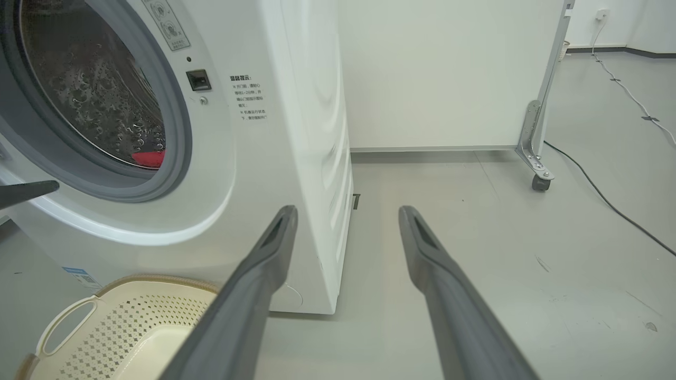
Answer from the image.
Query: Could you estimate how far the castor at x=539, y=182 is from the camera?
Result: approx. 70.5 centimeters
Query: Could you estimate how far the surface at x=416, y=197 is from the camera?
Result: approx. 77.3 centimeters
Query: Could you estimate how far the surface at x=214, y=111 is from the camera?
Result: approx. 28.9 centimeters
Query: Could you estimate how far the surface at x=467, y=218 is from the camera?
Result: approx. 67.9 centimeters
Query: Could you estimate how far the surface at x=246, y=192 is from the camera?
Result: approx. 33.5 centimeters
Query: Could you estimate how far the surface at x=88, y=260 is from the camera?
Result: approx. 47.7 centimeters
